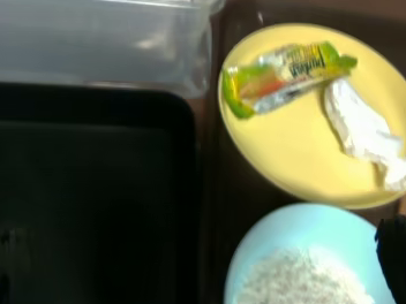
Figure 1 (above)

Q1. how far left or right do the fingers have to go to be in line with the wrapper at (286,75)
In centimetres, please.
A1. right 7.4 centimeters

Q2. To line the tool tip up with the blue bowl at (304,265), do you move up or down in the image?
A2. down

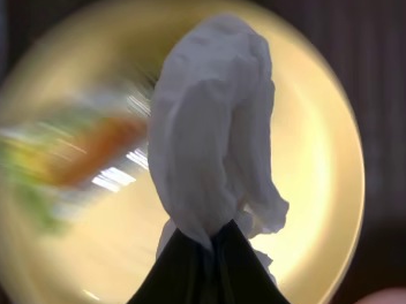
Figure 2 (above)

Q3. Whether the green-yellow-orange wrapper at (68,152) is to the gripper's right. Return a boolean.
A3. false

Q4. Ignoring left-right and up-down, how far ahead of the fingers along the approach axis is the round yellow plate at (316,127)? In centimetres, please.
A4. 9.8 centimeters

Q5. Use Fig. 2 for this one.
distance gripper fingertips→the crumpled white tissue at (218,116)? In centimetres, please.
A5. 3.4 centimeters

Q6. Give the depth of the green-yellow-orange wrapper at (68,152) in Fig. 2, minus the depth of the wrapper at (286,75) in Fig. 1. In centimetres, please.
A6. -16.1 centimeters

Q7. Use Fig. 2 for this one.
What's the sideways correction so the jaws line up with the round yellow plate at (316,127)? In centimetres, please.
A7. right 5.9 centimeters

